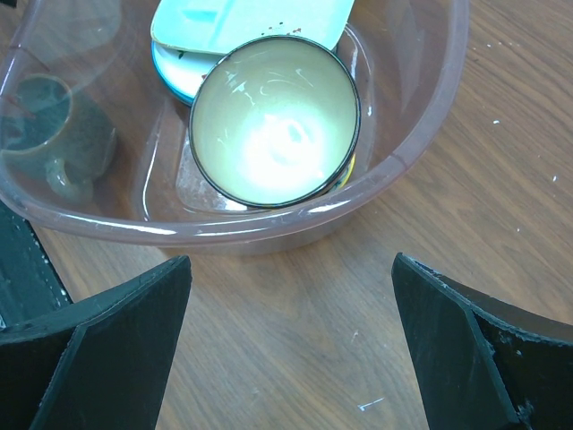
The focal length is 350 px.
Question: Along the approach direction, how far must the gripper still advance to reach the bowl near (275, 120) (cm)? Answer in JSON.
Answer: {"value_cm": 17.1}

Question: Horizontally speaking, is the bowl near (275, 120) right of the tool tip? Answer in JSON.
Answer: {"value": false}

